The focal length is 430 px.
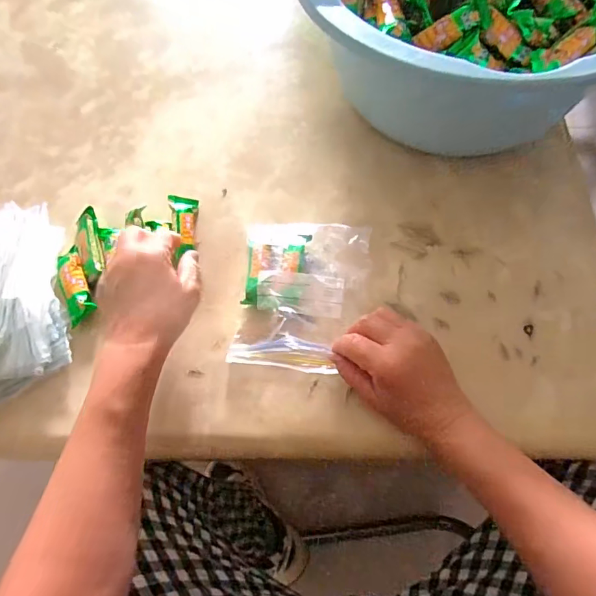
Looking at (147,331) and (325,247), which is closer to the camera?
(147,331)

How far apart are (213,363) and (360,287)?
0.527 feet

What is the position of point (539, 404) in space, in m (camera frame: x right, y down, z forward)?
(0.225, 0.099, 0.398)

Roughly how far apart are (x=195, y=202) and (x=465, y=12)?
31.7 cm

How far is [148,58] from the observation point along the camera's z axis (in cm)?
57.7

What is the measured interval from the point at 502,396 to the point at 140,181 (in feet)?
1.483

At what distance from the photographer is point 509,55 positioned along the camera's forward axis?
0.396 meters

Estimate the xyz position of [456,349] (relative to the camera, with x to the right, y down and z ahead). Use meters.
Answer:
(0.155, 0.051, 0.418)

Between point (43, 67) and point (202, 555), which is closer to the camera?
point (202, 555)

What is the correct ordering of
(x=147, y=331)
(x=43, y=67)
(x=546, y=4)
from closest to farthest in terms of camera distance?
(x=147, y=331), (x=546, y=4), (x=43, y=67)

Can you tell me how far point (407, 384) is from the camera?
34.3 centimetres

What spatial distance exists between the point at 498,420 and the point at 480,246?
0.580 feet

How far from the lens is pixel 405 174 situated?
1.606 feet

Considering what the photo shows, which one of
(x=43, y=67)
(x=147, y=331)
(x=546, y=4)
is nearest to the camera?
(x=147, y=331)

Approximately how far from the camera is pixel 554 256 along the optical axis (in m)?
0.443

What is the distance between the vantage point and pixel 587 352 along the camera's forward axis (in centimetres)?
40.7

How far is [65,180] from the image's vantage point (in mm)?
509

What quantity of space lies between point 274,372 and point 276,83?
0.376 metres

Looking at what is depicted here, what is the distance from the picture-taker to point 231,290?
444 mm

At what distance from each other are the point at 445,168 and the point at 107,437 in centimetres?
43.5

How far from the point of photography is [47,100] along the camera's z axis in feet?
1.853

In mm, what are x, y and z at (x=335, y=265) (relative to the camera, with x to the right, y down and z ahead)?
(37, -32, 423)

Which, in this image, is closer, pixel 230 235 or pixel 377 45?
pixel 377 45
